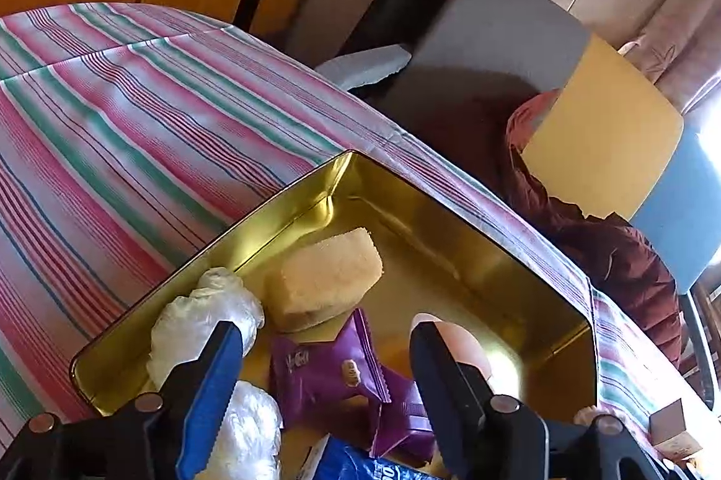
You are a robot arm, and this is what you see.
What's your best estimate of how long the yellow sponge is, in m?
0.070 meters
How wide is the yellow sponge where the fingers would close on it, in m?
0.041 meters
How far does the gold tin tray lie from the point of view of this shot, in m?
0.329 meters
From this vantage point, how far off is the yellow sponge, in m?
0.204 meters
